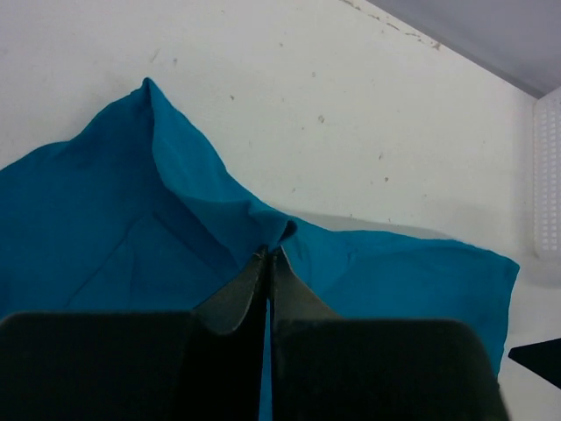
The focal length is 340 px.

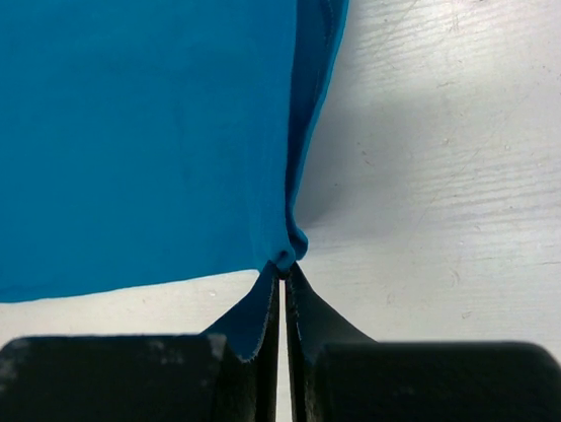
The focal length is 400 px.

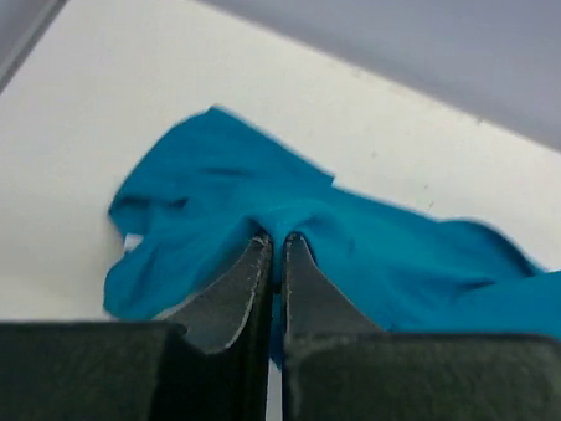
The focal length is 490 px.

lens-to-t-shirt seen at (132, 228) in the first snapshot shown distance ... 252 millimeters
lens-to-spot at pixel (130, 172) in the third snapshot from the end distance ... 254 millimeters
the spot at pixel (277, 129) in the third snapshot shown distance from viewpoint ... 663 millimeters
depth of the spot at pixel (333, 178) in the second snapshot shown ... 201 millimeters
